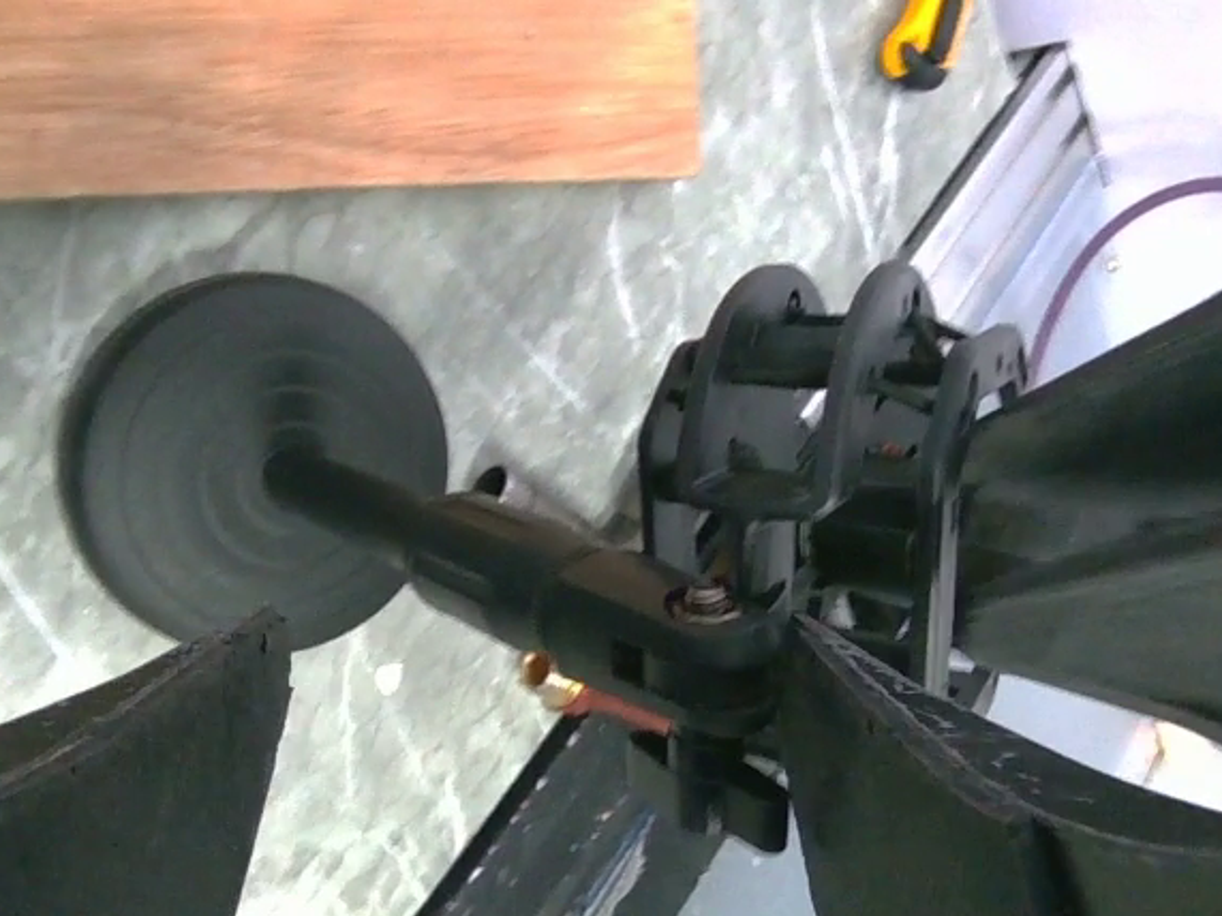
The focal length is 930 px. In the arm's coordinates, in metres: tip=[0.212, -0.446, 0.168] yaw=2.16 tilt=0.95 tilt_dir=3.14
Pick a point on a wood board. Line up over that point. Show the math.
Wood board: at (7, 97)
Spot straight below the gripper: (531, 627)
Offset right in the image ≈ -0.051 m
Offset up in the image ≈ 0.103 m
Image right, in the arm's axes = (cos(yaw), sin(yaw)) = (cos(2.16), sin(2.16)) = (-0.556, 0.831)
Image up, in the arm's axes = (-sin(yaw), cos(yaw)) = (-0.831, -0.556)
Move = offset right × image right + offset up × image up = -0.051 × (-0.556, 0.831) + 0.103 × (-0.831, -0.556) = (-0.057, -0.100) m
Goal = tip + move = (0.212, -0.446) + (-0.057, -0.100) = (0.155, -0.546) m
Distance to move = √((-0.057)² + (-0.100)²) = 0.115 m
Lined up to begin with (within 0.02 m)? 0.115 ≥ 0.02, so no
